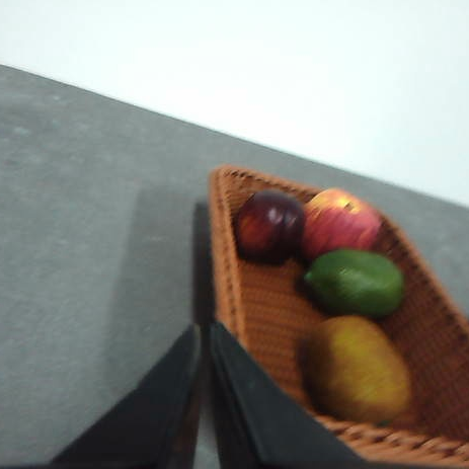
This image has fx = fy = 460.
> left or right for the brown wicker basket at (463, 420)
Right
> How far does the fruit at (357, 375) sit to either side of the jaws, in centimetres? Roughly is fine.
9 centimetres right
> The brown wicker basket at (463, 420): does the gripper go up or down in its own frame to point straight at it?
Down
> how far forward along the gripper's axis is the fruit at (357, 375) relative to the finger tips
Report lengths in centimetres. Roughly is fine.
12 centimetres
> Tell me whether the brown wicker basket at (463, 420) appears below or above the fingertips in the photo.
Below
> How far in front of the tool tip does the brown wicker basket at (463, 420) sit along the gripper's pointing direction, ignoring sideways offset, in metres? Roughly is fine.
0.13 metres
